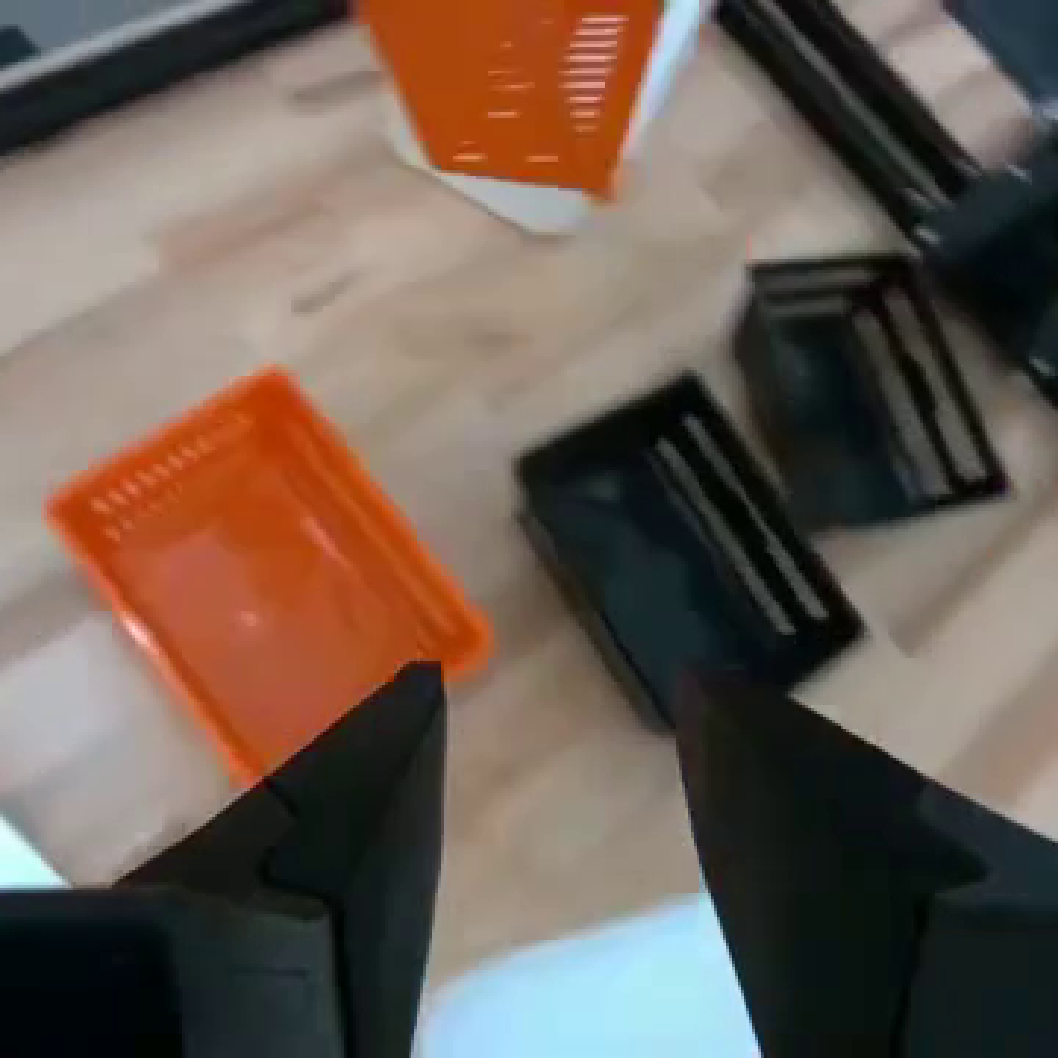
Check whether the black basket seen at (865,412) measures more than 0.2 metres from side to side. nope
